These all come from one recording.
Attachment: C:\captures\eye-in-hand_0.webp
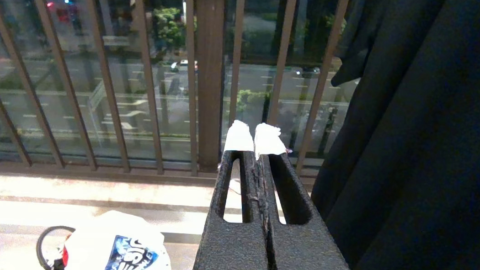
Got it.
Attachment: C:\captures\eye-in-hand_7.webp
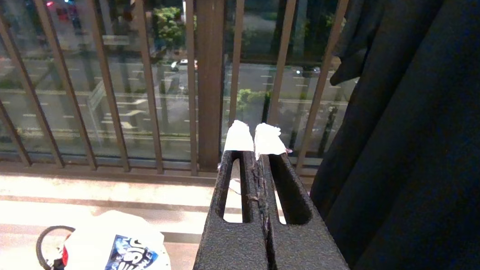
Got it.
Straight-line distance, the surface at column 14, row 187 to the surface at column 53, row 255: 40.9 centimeters.
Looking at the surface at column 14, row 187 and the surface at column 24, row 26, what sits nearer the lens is the surface at column 24, row 26.
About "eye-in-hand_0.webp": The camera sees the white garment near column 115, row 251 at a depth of 79.0 centimeters.
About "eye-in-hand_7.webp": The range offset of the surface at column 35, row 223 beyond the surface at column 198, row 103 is 25.1 centimeters.
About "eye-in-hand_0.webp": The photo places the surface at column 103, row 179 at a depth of 112.1 centimeters.
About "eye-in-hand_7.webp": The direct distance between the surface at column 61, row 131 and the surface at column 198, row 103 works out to 52.2 centimeters.
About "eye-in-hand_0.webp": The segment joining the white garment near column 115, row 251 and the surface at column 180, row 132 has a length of 44.1 centimeters.
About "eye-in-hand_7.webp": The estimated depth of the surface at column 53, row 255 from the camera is 84.8 centimeters.
